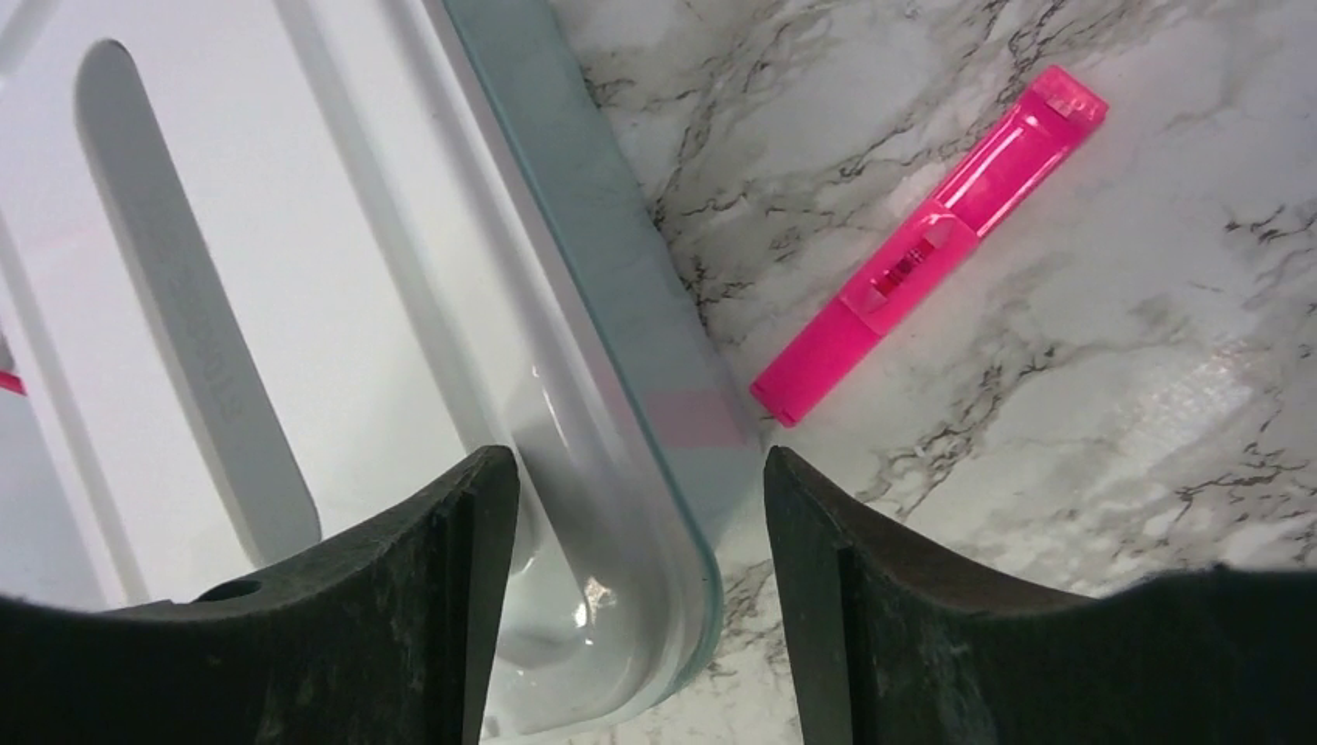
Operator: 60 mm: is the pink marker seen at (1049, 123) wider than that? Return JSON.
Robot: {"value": false}
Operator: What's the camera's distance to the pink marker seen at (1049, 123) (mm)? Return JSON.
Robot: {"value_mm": 225}
